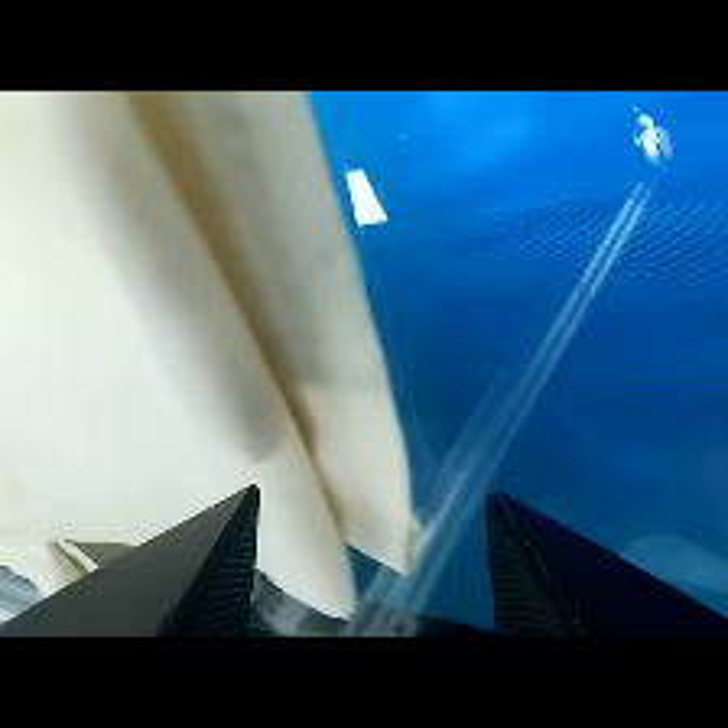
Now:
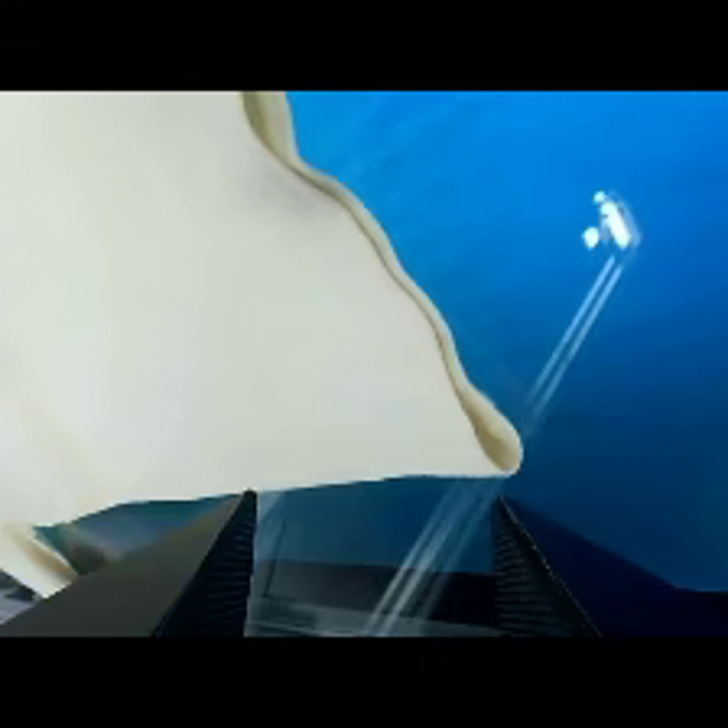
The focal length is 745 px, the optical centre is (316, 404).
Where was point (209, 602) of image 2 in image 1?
on the gripper
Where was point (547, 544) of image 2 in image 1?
on the gripper
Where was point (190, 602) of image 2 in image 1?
on the gripper
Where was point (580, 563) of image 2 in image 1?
on the gripper
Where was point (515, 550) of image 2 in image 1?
on the gripper
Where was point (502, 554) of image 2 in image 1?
on the gripper
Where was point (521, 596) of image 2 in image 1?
on the gripper
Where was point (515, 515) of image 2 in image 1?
on the gripper
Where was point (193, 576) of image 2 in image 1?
on the gripper
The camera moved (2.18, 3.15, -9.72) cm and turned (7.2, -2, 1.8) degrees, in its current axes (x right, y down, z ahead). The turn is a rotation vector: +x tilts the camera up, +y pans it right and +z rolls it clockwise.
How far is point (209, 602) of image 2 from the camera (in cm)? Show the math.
Same point in image 1: it moves with the camera, so can't triangulate
Depth by eye ≈ 13.3 cm
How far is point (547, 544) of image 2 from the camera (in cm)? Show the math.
Same point in image 1: it moves with the camera, so can't triangulate
Depth by eye ≈ 13.3 cm
